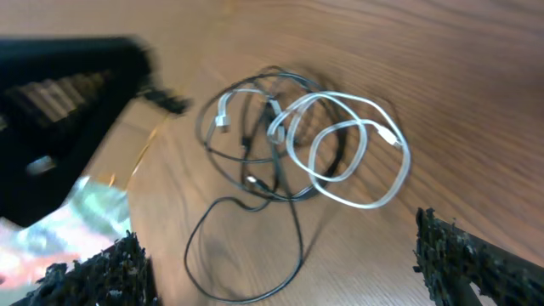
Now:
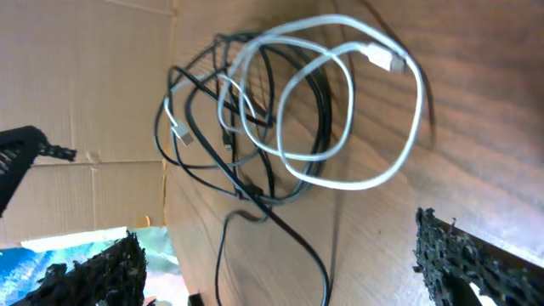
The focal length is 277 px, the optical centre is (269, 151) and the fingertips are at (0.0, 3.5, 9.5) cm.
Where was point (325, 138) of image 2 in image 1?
[332, 168]
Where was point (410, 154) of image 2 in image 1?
[390, 200]
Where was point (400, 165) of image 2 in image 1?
[383, 204]
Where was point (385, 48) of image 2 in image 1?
[394, 134]
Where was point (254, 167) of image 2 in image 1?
[261, 169]
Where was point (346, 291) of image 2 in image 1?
[312, 271]
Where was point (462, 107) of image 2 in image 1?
[425, 183]
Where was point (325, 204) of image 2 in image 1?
[317, 210]
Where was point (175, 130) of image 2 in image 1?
[218, 119]
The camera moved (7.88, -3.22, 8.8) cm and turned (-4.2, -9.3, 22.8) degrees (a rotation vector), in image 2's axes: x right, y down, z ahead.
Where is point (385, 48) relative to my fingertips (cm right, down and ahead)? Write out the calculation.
Match in image 1: (394, 134)
Lens distortion: small
Corrected for the turn = (394, 134) rotated by (4.2, 9.3, -22.8) degrees = (431, 50)
Shift in x = 431 - 385 = 46 px
Pixels from centre = 431 - 269 = 162 px
Depth = (focal length * move right - pixels from centre * move ahead) / shift = (277 * 7.88 - 162 * 8.8) / 46 = (2182.76 - 1425.6) / 46 = 757.16 / 46 = 16.5 cm
Right of the camera = (x - centre x) * depth / focal length = (385 - 269) * 16.5 / 277 = 6.9 cm
Down from the camera = (y - centre y) * depth / focal length = (48 - 151) * 16.5 / 277 = -6.1 cm
Offset = (right, down, depth) - fingertips = (6.9, -6.1, 16.5) - (0.0, 3.5, 9.5) = (6.9, -9.6, 7.0) cm
Would the fingertips close on that exact spot? no
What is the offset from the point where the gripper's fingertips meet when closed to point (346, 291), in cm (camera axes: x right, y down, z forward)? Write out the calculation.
Match in image 1: (312, 271)
Lens distortion: small
Corrected for the turn = (312, 271) rotated by (4.2, 9.3, -22.8) degrees = (398, 218)
Shift in y = 218 - 291 = -73 px
Pixels from centre = 218 - 151 = 67 px
Depth = (focal length * move down - pixels from centre * move ahead) / shift = (277 * (-3.22) - 67 * 8.8) / (-73) = (-891.94 - 589.6) / (-73) = -1481.54 / (-73) = 20.3 cm
Right of the camera ~ 5.7 cm
Down from the camera ~ 10.4 cm
Offset = (right, down, depth) - fingertips = (5.7, 10.4, 20.3) - (0.0, 3.5, 9.5) = (5.7, 6.9, 10.8) cm
Would the fingertips close on that exact spot? no
